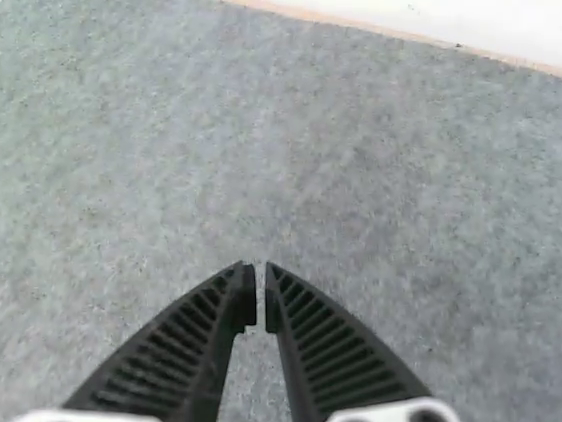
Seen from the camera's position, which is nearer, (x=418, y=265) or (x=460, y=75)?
(x=418, y=265)

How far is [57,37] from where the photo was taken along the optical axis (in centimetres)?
31.0

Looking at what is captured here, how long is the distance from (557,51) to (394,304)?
16.0 cm

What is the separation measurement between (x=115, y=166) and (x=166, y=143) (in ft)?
0.100

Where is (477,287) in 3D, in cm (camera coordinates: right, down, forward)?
(8.0, 3.1, 18.4)

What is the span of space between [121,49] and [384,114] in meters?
0.173

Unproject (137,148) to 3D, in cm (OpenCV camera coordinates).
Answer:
(-7.9, -3.5, 25.2)

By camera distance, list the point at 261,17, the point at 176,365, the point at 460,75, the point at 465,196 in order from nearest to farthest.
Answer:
the point at 176,365 < the point at 465,196 < the point at 460,75 < the point at 261,17

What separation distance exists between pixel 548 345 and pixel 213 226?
14.9cm

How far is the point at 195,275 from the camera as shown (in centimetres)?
21.1

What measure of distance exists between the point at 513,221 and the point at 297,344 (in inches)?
5.34

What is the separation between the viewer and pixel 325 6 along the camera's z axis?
0.267m

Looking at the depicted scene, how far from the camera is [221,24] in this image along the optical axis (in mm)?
281

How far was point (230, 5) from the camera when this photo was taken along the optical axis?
28.6cm

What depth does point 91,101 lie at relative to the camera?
27.5 centimetres

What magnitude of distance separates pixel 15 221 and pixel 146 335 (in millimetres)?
188

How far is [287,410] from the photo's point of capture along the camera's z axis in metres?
0.178

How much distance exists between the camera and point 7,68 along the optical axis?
0.306 m

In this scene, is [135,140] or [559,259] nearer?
[559,259]

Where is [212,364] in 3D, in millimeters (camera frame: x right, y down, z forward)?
(-15, 33, 98)

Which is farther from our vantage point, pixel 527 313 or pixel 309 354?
pixel 527 313

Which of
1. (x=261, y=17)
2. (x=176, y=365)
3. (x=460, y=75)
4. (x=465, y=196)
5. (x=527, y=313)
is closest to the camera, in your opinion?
(x=176, y=365)

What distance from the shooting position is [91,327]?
0.210 metres
